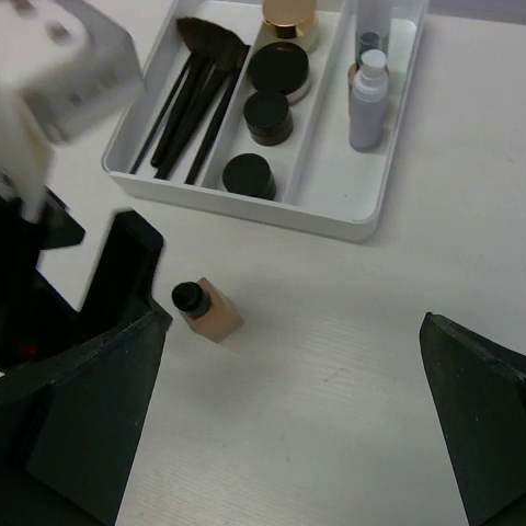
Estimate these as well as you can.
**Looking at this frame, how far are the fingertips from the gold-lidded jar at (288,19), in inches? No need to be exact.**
About 15 in.

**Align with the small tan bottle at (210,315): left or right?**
Pretty sure it's left.

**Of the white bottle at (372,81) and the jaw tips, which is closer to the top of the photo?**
The white bottle at (372,81) is closer to the top edge than the jaw tips.

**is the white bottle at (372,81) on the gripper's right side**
yes

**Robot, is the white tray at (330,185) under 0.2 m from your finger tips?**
no

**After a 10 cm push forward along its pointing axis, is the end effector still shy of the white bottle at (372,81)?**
yes

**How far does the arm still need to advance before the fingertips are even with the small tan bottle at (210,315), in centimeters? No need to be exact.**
Around 10 cm to go.

